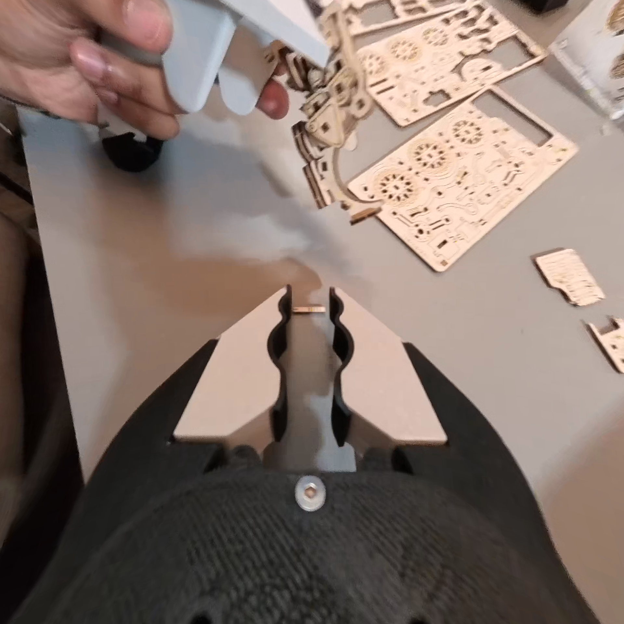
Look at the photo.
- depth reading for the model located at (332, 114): 116 mm
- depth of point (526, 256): 179 mm
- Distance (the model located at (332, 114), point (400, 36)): 215 mm
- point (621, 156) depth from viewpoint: 206 mm
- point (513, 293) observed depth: 171 mm
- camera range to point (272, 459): 139 mm
